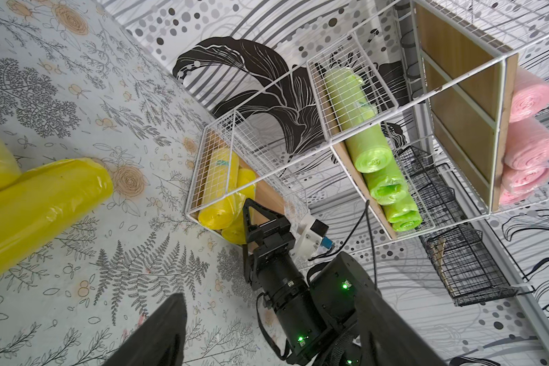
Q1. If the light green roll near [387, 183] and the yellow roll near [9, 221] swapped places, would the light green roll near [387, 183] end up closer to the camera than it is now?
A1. yes

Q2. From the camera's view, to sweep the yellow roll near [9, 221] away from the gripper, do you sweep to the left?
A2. yes

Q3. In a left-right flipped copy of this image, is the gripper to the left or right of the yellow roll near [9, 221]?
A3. left

